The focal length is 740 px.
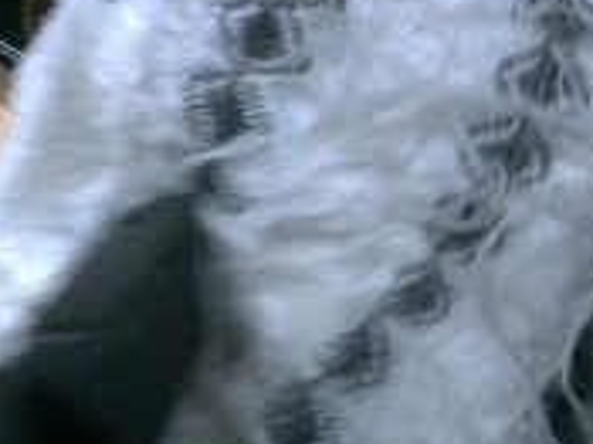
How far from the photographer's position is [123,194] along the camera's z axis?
0.094 m

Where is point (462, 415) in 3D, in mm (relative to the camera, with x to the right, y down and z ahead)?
(18, 21, 80)

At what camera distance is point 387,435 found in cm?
8.0

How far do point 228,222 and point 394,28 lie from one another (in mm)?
32

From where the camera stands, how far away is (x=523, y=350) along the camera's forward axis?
0.082 meters

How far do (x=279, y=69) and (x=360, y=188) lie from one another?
0.019m

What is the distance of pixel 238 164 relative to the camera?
92 millimetres

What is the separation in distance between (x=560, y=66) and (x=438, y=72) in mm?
15

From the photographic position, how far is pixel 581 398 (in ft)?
0.265

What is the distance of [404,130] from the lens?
0.090 meters

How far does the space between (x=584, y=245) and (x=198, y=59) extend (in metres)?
0.053

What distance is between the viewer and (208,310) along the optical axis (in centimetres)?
8.8

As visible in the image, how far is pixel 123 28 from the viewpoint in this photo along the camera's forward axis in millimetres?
96

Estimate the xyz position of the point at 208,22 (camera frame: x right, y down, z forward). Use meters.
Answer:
(-0.011, -0.026, 0.095)

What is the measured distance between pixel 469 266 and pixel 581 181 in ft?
0.056

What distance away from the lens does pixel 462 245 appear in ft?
0.282

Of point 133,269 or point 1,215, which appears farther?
point 1,215

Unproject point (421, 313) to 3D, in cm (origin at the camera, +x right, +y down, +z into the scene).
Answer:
(1.5, 1.1, 8.4)
